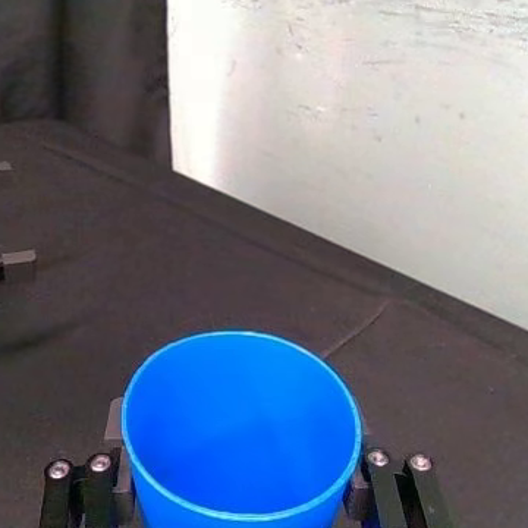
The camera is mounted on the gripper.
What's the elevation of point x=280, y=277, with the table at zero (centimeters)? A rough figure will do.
It's 0cm up.
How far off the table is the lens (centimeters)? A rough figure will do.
The camera is at 25cm.
